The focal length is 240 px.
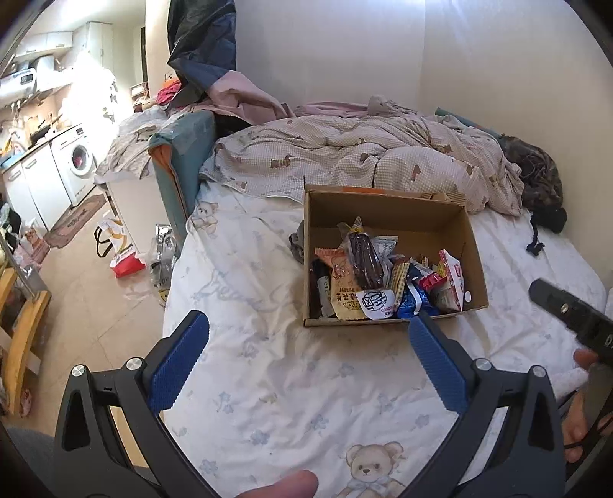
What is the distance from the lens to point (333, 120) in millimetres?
742

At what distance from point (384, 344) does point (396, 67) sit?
1.90m

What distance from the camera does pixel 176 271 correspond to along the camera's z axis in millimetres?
430

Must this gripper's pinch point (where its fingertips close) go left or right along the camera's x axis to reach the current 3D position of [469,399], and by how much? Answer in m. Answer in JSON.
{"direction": "right", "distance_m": 0.054}

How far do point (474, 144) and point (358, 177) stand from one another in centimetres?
45.8

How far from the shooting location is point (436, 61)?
1172mm

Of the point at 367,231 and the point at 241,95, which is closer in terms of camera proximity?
the point at 367,231

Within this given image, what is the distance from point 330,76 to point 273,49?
0.46m

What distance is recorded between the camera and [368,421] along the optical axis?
8.97 inches

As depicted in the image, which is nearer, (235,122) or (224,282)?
(224,282)

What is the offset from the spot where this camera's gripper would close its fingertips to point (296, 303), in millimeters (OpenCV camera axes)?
(-18, 57, 235)

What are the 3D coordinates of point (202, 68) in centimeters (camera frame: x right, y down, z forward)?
(-41.7, -69.8, 66.4)

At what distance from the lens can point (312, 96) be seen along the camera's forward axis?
1.46 m

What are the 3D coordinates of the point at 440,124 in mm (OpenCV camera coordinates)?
(477, -437, 674)

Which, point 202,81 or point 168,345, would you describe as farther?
point 202,81

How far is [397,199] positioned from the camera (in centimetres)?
34.1

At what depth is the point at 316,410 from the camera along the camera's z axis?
24.1 cm

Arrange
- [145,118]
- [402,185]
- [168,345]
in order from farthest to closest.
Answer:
1. [145,118]
2. [402,185]
3. [168,345]

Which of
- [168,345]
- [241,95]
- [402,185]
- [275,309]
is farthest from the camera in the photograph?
[241,95]

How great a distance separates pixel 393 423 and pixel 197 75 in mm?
1113

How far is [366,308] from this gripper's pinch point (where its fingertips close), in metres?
0.17

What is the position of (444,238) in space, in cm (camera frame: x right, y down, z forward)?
(26.7, -1.5, 40.9)

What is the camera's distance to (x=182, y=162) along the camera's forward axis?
0.48 metres

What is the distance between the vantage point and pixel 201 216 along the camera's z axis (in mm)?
540

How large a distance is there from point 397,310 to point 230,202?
0.47 metres

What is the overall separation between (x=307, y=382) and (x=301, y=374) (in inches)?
0.54

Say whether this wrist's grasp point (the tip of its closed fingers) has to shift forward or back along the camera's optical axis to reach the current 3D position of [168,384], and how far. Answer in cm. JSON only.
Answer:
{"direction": "back", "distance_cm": 6.6}
